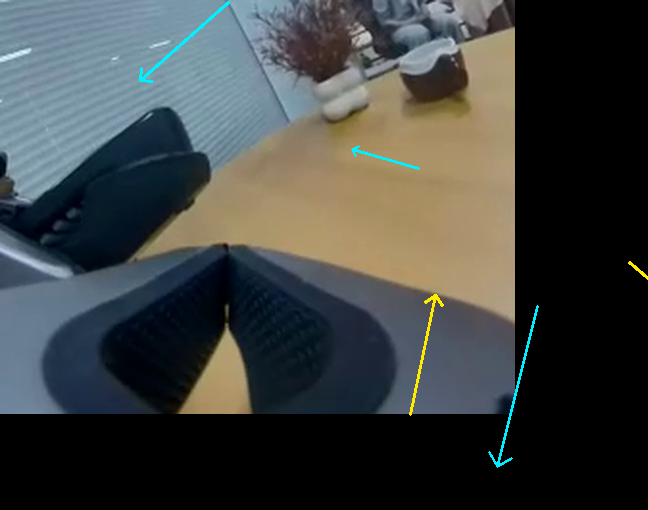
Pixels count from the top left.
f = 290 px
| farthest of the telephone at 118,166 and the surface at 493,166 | The surface at 493,166 |
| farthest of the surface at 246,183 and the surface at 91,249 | The surface at 246,183 |
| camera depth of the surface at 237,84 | 101.0 cm |
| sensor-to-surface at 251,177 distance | 50.3 cm |
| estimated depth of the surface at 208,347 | 10.8 cm |
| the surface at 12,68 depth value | 40.9 cm |
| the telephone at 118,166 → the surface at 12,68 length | 53.1 cm |
